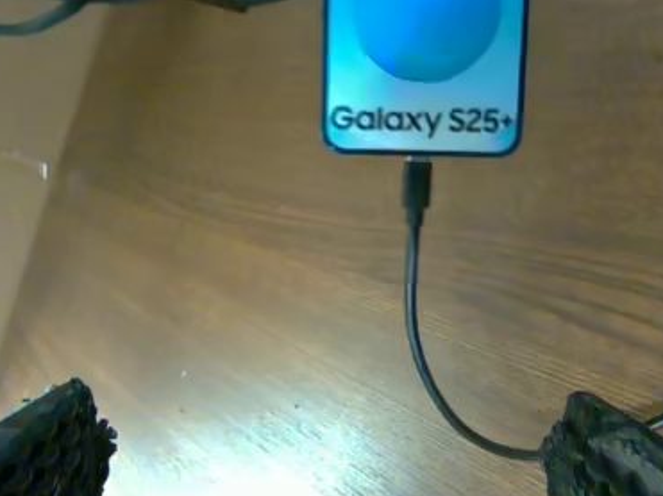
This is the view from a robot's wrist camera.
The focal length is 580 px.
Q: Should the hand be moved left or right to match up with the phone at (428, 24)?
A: The phone at (428, 24)? right.
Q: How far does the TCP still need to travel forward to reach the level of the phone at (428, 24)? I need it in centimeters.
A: Estimated 14.8 centimeters.
